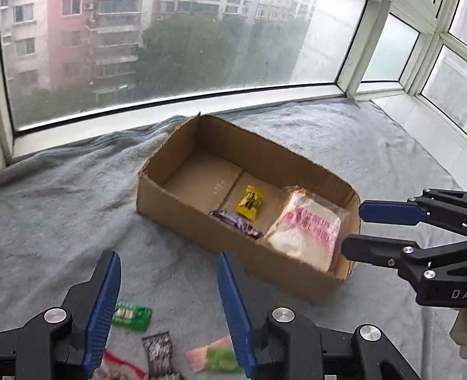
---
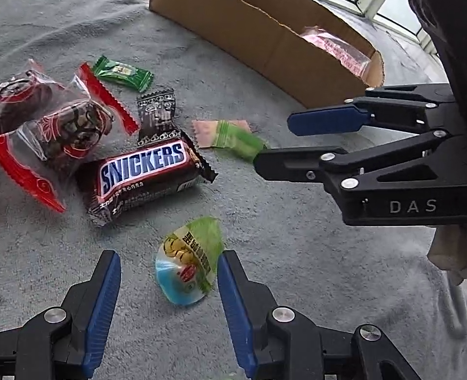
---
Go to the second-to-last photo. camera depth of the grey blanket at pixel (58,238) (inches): 11.1
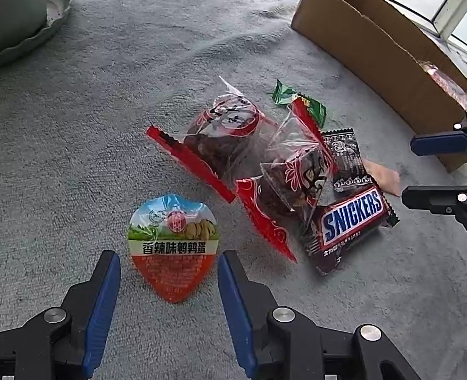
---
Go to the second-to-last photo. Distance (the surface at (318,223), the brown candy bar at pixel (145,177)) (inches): 5.2
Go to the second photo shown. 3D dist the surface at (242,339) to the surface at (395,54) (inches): 32.9
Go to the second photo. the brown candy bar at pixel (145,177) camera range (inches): 6.0
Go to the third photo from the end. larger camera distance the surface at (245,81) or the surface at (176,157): surface at (245,81)
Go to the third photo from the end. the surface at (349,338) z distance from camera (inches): 3.0
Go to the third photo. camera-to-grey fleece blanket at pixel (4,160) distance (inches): 5.0
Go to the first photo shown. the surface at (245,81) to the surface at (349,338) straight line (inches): 22.6
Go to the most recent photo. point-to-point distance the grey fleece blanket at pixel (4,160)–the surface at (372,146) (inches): 10.4
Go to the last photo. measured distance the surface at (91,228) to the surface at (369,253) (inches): 6.6
